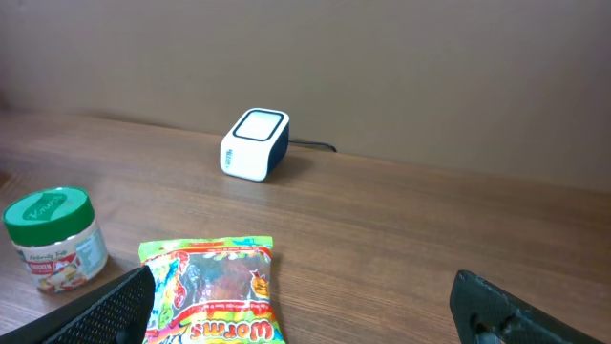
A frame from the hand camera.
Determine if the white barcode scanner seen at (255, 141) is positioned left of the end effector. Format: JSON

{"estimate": true}

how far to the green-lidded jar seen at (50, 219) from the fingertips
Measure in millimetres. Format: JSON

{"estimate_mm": 284}

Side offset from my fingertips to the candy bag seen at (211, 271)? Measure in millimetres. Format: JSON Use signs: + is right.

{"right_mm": -86}

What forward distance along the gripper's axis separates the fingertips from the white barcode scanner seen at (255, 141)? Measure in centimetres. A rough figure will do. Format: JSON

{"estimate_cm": 41}

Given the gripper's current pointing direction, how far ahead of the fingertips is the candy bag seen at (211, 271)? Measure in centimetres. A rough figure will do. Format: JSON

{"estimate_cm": 15}

